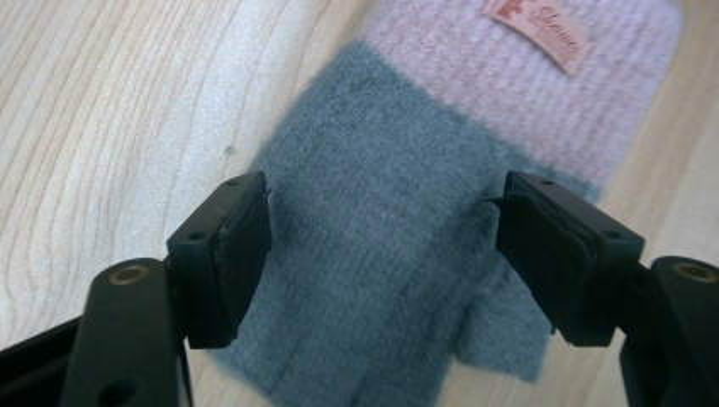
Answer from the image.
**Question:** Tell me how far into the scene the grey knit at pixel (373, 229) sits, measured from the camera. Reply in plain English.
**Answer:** Estimated at 4.3 inches.

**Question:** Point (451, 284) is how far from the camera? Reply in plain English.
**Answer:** Roughly 4.5 inches.

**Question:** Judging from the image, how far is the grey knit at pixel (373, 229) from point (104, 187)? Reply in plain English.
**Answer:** I get 3.7 inches.

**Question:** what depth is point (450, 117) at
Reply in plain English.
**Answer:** Around 4.9 inches.

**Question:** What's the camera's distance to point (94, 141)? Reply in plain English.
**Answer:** The depth is 4.9 inches.

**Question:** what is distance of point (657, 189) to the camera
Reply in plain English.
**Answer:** Roughly 5.3 inches.

